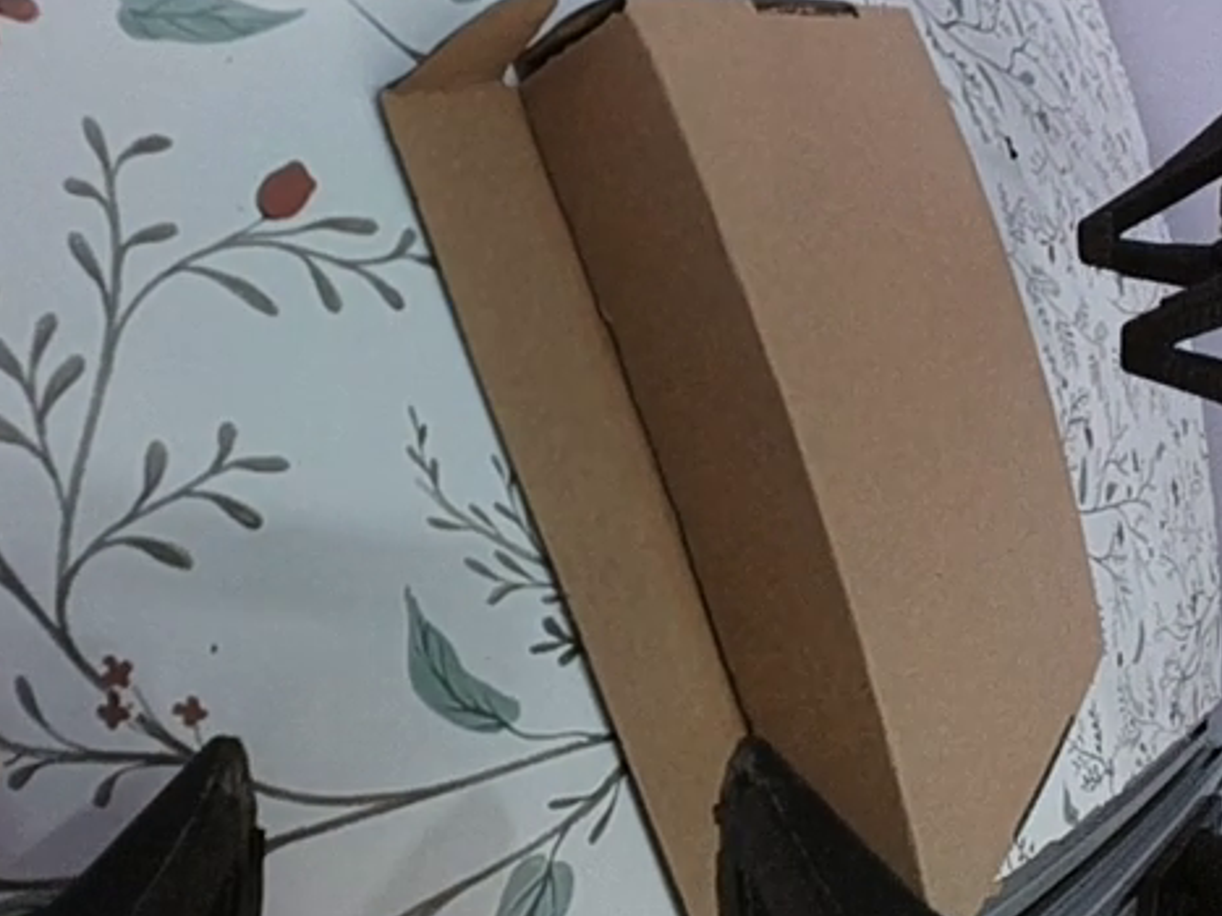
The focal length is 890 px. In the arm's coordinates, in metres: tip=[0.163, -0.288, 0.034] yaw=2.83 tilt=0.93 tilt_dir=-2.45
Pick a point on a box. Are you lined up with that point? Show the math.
Box: at (713, 226)
Going straight down, the gripper lands at: (361, 753)
Error right in the image ≈ 0.043 m
Error up in the image ≈ 0.080 m
Image right, in the arm's axes = (cos(yaw), sin(yaw)) = (cos(2.83), sin(2.83)) = (-0.952, 0.307)
Image up, in the arm's axes = (-sin(yaw), cos(yaw)) = (-0.307, -0.952)
Move = error right × image right + error up × image up = 0.043 × (-0.952, 0.307) + 0.080 × (-0.307, -0.952) = (-0.065, -0.063) m
New position = tip + move = (0.163, -0.288) + (-0.065, -0.063) = (0.098, -0.351) m
Length of the move = √((-0.065)² + (-0.063)²) = 0.091 m
Lined up (within 0.02 m)? 0.091 ≥ 0.02, so no
